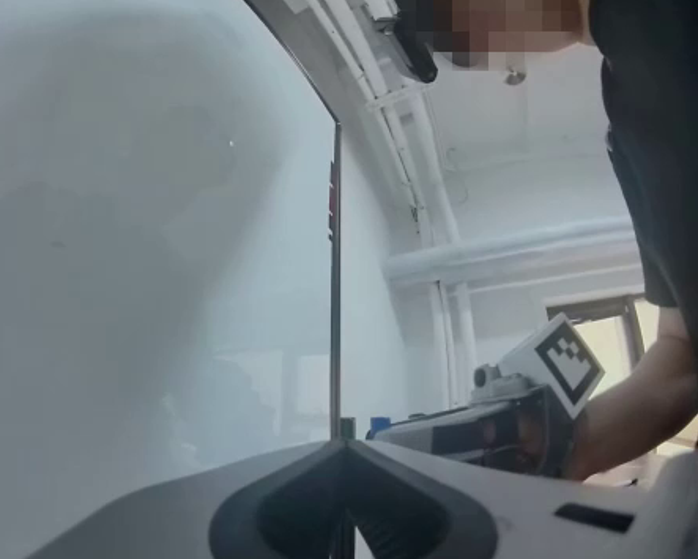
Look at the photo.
Where along the depth axis is the spot at (300, 358), counting from the camera in m? Just the number. -> 0.224
Tell me the distance between the spot at (300, 358) and the spot at (259, 244). Measure in m. Just the number. -> 0.116
Please report the distance between the lens and the spot at (259, 244). Measure in m. Just the number. -> 0.212
Determine whether the spot at (545, 351) or the spot at (538, 140) is closer to the camera. -> spot at (545, 351)
Which one's nearer, the spot at (322, 255) or the spot at (215, 361)? -> spot at (215, 361)
How far is the spot at (538, 140) from the spot at (215, 361) in m? Just the number. -> 2.646
Give the 3D distance separating the spot at (545, 351) and the spot at (511, 238). Measure in m. Just the number. -> 1.469
what depth is the spot at (511, 238) at
Measure in m. Just the number. -> 1.306
